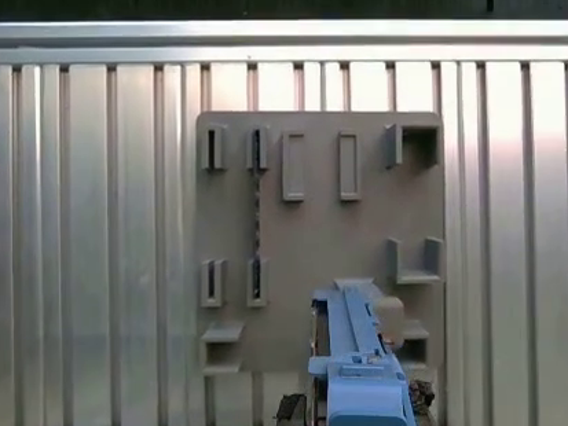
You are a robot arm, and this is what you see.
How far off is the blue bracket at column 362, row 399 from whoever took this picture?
0.132 metres.
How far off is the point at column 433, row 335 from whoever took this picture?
0.460 metres.
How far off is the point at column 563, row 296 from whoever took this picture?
0.462 metres.
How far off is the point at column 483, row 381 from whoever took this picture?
0.465 metres.
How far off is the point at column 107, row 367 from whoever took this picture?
0.467 metres.
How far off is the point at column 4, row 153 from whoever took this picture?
0.466 metres.
